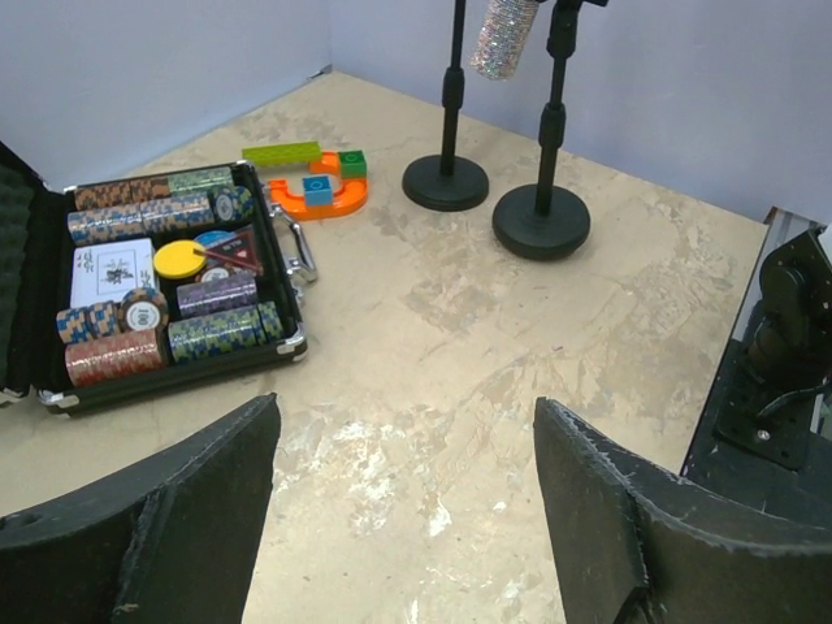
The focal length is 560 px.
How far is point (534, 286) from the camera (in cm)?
59.3
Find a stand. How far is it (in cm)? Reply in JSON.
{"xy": [445, 182], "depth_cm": 69.3}
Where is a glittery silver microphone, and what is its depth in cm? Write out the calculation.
Pixel: (498, 59)
Edge pixels: (482, 28), (524, 44)
Span in the image = sqrt((524 - 482)^2 + (44 - 28)^2) = 45 px
Actual span ≈ 3.8 cm
Distance = focal length * actual span / span in the image = 560 * 3.8 / 45 = 47.3 cm
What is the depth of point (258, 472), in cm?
12.8
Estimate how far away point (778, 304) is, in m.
0.45
